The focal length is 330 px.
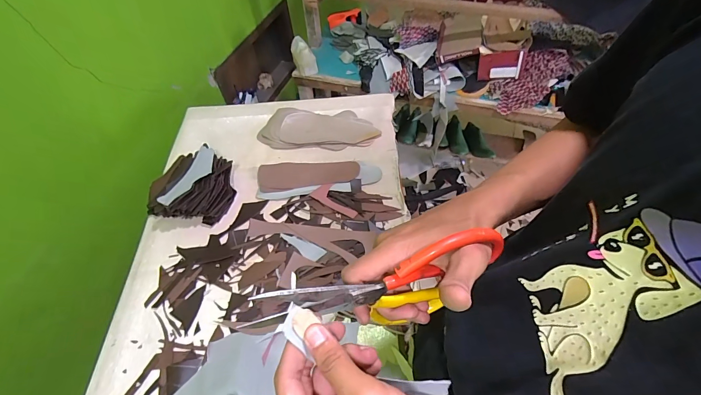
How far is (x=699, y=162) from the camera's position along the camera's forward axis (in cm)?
16.9

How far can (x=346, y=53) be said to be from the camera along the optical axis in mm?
1269

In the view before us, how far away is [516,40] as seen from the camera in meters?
1.11

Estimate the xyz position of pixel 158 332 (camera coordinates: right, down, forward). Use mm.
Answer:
(-359, 252, 623)

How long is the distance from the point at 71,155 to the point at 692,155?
1222mm

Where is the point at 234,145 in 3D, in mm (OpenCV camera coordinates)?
(-308, -137, 886)

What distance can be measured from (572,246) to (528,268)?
0.05m

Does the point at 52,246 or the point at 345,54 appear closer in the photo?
the point at 52,246

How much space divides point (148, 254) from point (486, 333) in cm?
68.7

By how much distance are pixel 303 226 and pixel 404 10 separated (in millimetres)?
1031

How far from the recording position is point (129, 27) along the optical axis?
1.41 metres

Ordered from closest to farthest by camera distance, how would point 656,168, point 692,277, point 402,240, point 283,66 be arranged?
point 692,277 → point 656,168 → point 402,240 → point 283,66

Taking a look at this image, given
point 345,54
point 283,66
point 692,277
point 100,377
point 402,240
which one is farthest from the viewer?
point 283,66

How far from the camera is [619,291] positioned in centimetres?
20.7

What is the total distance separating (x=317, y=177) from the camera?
805 mm

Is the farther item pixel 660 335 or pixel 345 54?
pixel 345 54

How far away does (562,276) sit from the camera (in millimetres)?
246

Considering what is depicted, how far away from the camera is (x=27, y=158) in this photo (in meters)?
0.86

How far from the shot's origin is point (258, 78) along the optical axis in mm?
1759

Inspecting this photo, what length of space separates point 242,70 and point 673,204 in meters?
1.73

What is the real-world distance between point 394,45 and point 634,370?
1221 millimetres

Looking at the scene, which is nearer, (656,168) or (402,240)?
(656,168)

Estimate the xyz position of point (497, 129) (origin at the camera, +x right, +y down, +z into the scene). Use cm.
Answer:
(66.4, -30.6, 150.6)
